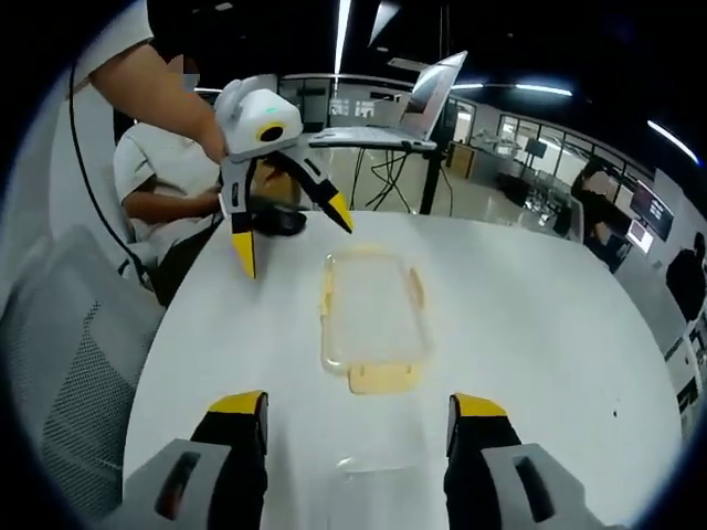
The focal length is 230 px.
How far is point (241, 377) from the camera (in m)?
0.18
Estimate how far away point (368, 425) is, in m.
0.16
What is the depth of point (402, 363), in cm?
20.2
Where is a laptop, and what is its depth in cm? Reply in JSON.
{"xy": [428, 97], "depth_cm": 40.0}
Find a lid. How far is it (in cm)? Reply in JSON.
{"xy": [370, 320], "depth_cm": 24.4}
